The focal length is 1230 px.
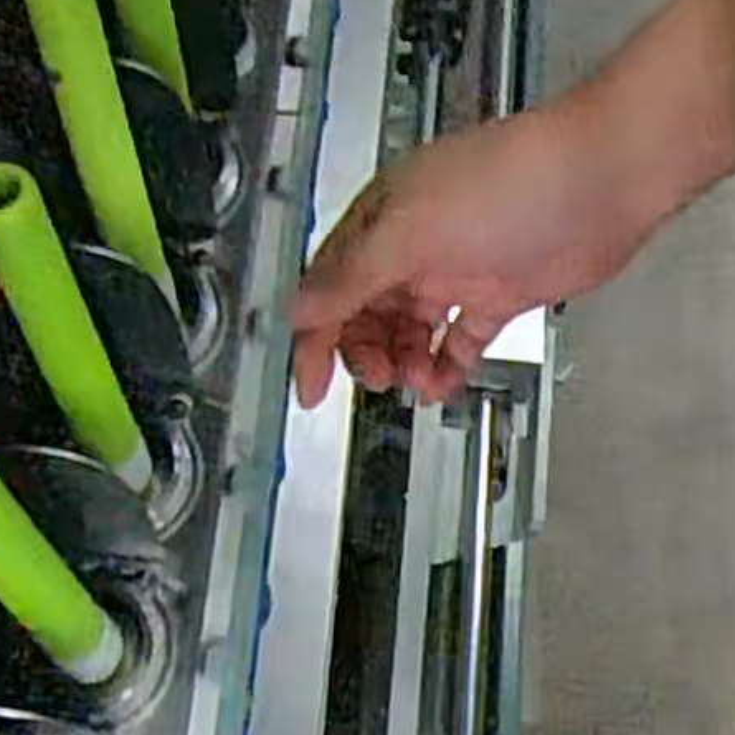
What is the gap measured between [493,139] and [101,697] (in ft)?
0.804

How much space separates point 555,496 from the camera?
135.0 centimetres

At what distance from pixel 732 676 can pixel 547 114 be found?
107.2 cm

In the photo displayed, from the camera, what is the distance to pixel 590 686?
128.4 centimetres

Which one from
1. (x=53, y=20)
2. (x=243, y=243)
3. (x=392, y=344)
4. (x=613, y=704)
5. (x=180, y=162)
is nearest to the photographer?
(x=53, y=20)

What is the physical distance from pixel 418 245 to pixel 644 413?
41.04 inches

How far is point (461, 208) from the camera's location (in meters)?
0.384

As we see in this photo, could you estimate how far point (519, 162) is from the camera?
1.230ft

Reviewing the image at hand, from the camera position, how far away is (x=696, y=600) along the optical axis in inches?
52.84

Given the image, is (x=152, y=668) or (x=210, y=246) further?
(x=210, y=246)

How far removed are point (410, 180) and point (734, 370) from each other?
1113 millimetres

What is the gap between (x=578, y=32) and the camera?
1.788 meters

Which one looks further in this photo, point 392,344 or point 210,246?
point 210,246

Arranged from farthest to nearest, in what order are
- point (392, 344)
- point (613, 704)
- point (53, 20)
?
point (613, 704) → point (392, 344) → point (53, 20)

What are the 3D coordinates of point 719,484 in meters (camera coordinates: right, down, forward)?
(0.395, 0.132, 1.387)

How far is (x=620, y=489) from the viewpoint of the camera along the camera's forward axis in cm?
136.6

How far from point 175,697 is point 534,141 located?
24.2 cm

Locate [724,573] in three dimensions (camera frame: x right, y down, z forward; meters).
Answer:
(0.393, 0.227, 1.357)

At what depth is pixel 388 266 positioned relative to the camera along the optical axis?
1.296ft

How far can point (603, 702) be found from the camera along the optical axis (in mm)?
1278

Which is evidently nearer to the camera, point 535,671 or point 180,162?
point 180,162

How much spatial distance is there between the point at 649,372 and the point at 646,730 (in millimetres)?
393

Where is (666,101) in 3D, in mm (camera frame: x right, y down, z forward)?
(88, -78, 365)
